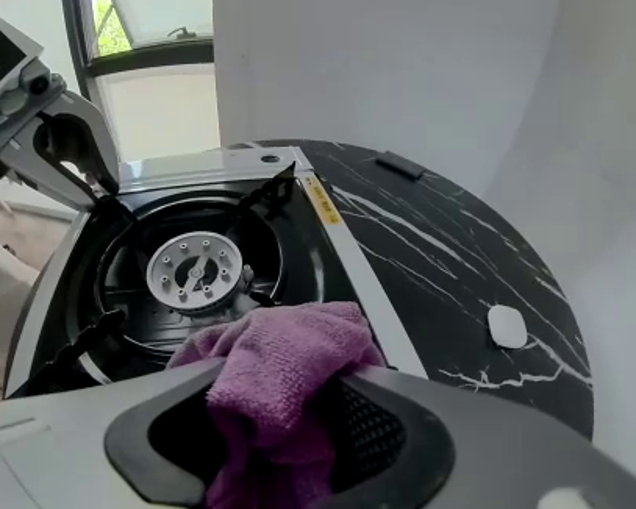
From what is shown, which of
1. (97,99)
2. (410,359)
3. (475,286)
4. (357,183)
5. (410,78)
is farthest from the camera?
(97,99)

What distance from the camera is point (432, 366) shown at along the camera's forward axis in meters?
0.216

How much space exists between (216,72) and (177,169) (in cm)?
61.4

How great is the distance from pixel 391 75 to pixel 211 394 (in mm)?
835

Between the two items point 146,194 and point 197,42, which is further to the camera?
point 197,42

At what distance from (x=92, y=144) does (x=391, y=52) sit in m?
0.766

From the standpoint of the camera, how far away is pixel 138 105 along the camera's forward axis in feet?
2.965

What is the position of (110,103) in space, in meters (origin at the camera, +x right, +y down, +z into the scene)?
(-1.149, -0.866, 0.871)

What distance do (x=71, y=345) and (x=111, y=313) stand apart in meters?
0.029

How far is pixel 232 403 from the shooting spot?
0.213 feet

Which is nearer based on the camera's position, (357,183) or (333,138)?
(357,183)

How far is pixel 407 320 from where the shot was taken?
0.810ft

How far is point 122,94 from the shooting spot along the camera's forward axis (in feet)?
2.767

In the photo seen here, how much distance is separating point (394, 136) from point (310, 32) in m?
0.424

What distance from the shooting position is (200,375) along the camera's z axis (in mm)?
75

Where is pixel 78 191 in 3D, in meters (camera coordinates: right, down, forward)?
(-0.195, -0.052, 0.131)

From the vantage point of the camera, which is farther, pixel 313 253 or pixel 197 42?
pixel 197 42

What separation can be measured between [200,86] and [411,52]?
2.992 feet

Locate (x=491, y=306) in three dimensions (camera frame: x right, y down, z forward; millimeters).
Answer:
(227, 68, 278)

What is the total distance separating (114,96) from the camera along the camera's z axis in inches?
33.14

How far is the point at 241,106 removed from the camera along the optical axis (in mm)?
666

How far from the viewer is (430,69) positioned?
58.0 cm

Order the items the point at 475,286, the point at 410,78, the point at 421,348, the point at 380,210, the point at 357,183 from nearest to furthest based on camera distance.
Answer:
the point at 421,348, the point at 475,286, the point at 380,210, the point at 357,183, the point at 410,78
